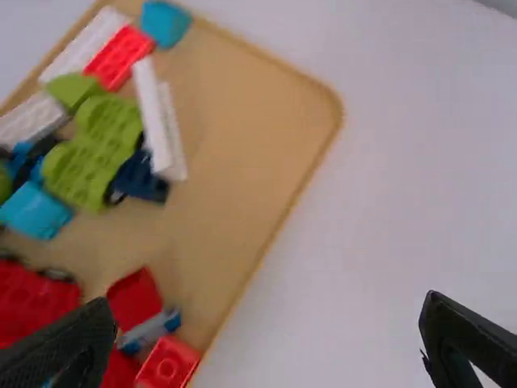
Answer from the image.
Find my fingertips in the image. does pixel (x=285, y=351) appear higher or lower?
lower
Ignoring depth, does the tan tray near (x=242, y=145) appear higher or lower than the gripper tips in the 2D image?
higher
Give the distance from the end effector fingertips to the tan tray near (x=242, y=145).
20.8cm
